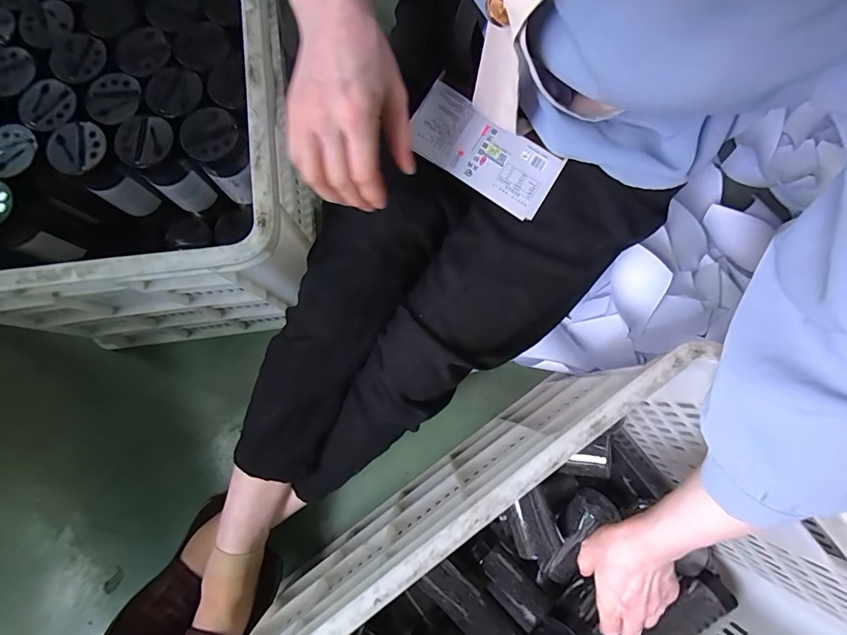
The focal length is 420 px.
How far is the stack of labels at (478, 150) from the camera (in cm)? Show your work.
Endpoints: (417, 109), (547, 195)
Physical size ≈ 16.6 cm
Size in the image = √((547 − 417)² + (195 − 109)²) = 156 px
Depth = focal length × physical size ÷ size in the image = 420 × 16.6 ÷ 156 = 44.7 cm
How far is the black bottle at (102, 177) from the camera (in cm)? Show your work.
Endpoints: (52, 133), (162, 202)
Physical size ≈ 16.2 cm
Size in the image = √((162 − 52)² + (202 − 133)²) = 130 px
Depth = focal length × physical size ÷ size in the image = 420 × 16.2 ÷ 130 = 52.3 cm
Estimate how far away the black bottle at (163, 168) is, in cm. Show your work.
Endpoints: (121, 123), (217, 199)
Physical size ≈ 15.3 cm
Size in the image = √((217 − 121)² + (199 − 123)²) = 122 px
Depth = focal length × physical size ÷ size in the image = 420 × 15.3 ÷ 122 = 52.7 cm
